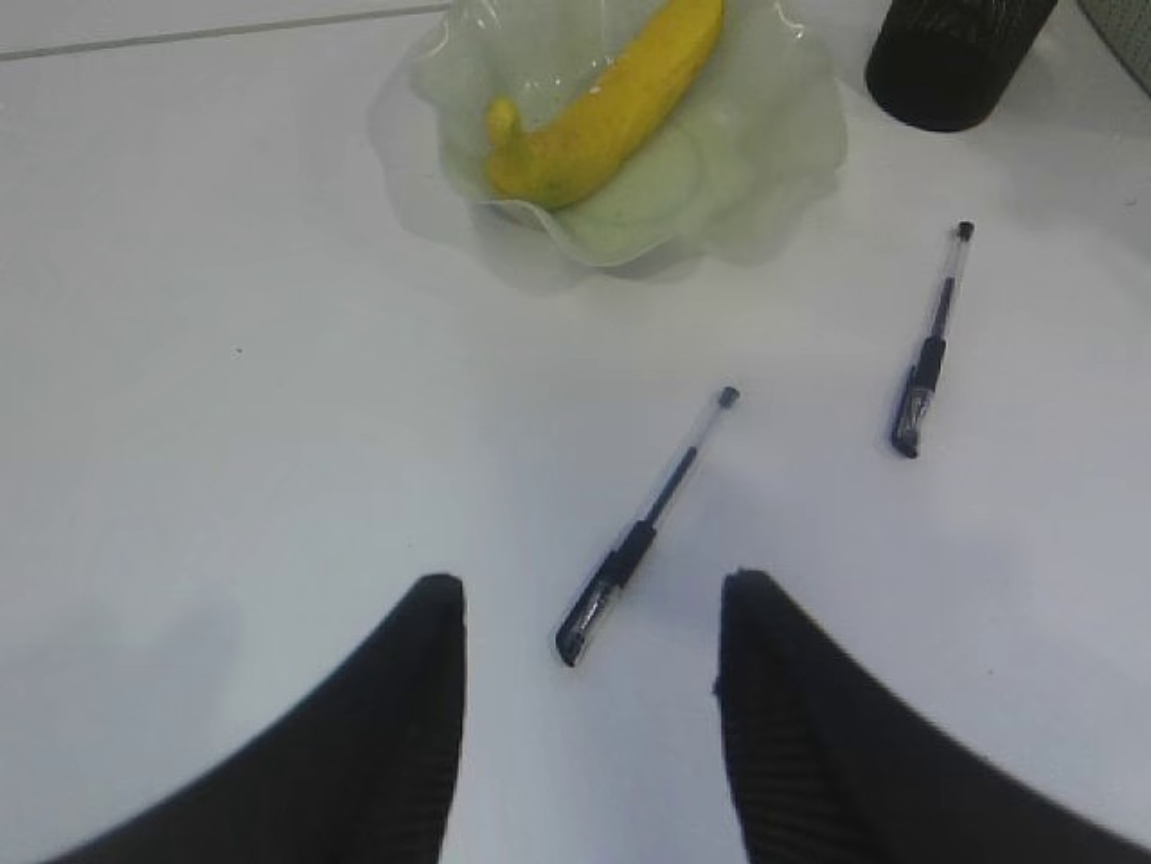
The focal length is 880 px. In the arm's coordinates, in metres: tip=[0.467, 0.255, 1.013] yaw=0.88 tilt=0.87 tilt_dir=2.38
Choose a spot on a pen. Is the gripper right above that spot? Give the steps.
Pen: at (925, 373)
Going straight down, the gripper lands at: (530, 797)
Gap right in the picture ≈ 0.183 m
Gap up in the picture ≈ 0.187 m
Picture right, in the arm's axes = (cos(yaw), sin(yaw)) = (cos(0.88), sin(0.88)) = (0.637, 0.771)
Picture up, in the arm's axes = (-sin(yaw), cos(yaw)) = (-0.771, 0.637)
Move = gap right × picture right + gap up × picture up = 0.183 × (0.637, 0.771) + 0.187 × (-0.771, 0.637) = (-0.028, 0.260) m
New position = tip + move = (0.467, 0.255) + (-0.028, 0.260) = (0.439, 0.515) m
Length of the move = √((-0.028)² + 0.260²) = 0.262 m
Lined up (within 0.02 m)? 0.262 ≥ 0.02, so no
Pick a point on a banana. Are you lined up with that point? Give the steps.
Banana: at (553, 166)
Going straight down, the gripper lands at: (530, 797)
Gap right in the picture ≈ 0.000 m
Gap up in the picture ≈ 0.273 m
Picture right, in the arm's axes = (cos(yaw), sin(yaw)) = (cos(0.88), sin(0.88)) = (0.637, 0.771)
Picture up, in the arm's axes = (-sin(yaw), cos(yaw)) = (-0.771, 0.637)
Move = gap right × picture right + gap up × picture up = 0.000 × (0.637, 0.771) + 0.273 × (-0.771, 0.637) = (-0.210, 0.174) m
New position = tip + move = (0.467, 0.255) + (-0.210, 0.174) = (0.257, 0.429) m
Length of the move = √((-0.210)² + 0.174²) = 0.273 m
Lined up (within 0.02 m)? 0.273 ≥ 0.02, so no
